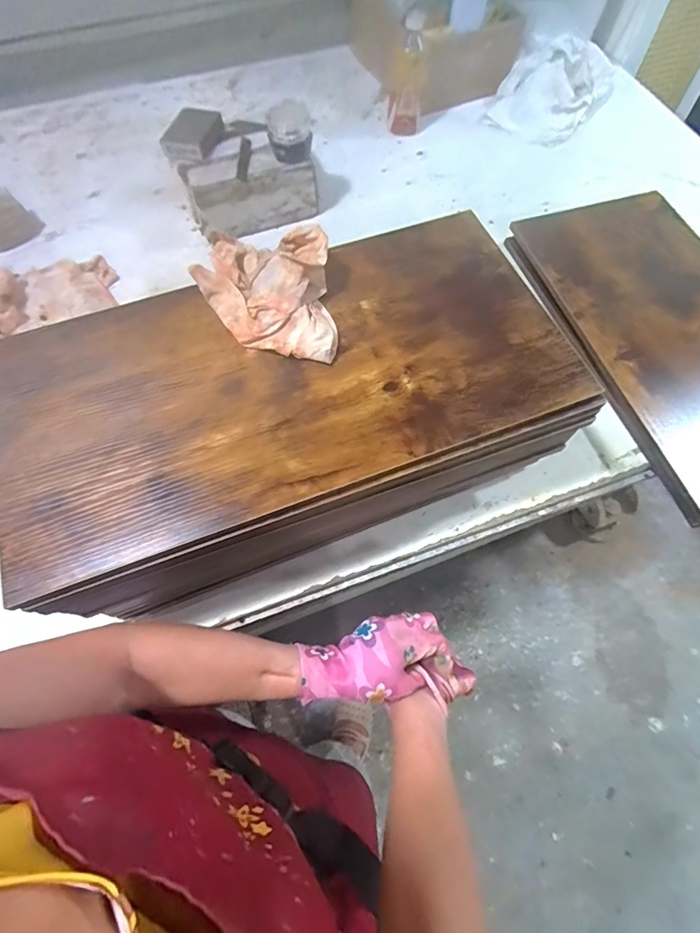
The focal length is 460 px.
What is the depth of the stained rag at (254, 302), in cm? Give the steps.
Opposite edges: (189, 274), (325, 274)
Physical size: about 13.5 cm
Apparent size = 325 - 189 = 136 px
Distance from the camera = focal length * physical size / apparent size = 460 * 13.5 / 136 = 45.7 cm
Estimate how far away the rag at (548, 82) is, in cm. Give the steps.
Opposite edges: (588, 41), (524, 141)
Physical size: about 24.0 cm
Apparent size = sqrt((588 - 524)^2 + (141 - 41)^2) = 119 px
Distance from the camera = focal length * physical size / apparent size = 460 * 24.0 / 119 = 92.8 cm
